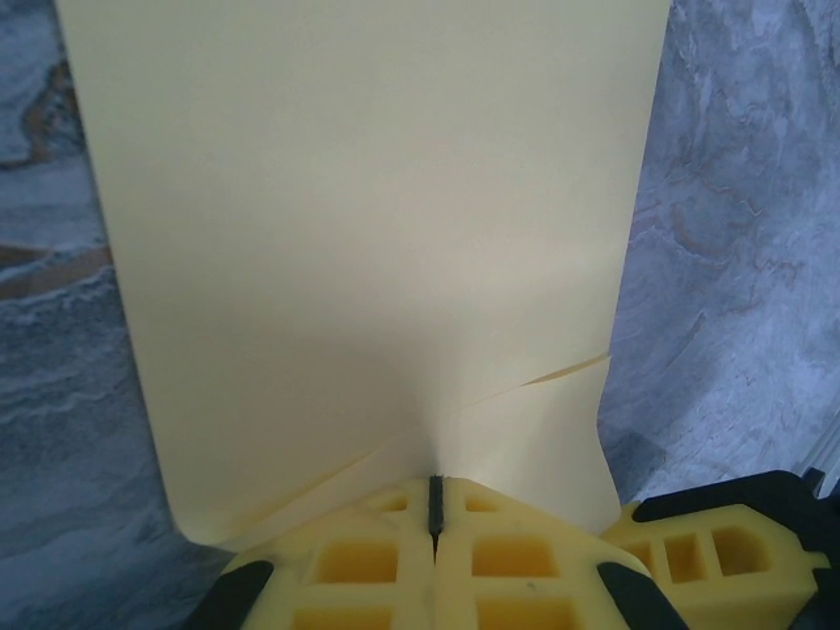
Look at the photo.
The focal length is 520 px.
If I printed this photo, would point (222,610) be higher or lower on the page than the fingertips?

Lower

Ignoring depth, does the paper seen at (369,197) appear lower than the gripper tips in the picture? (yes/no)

No

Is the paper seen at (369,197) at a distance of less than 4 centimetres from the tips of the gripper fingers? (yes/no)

No

